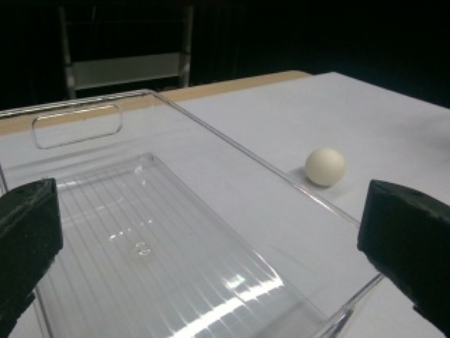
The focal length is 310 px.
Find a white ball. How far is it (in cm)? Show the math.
Pixel: (324, 164)
Opposite edges: (325, 148), (325, 185)
Size in the image = 185 - 148 = 37 px
True size ≈ 3.8 cm
Distance = focal length · true size / size in the image = 310 · 3.8 / 37 = 31.8 cm
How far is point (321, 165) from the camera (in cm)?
31.2
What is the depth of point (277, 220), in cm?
24.0
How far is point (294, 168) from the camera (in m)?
0.361
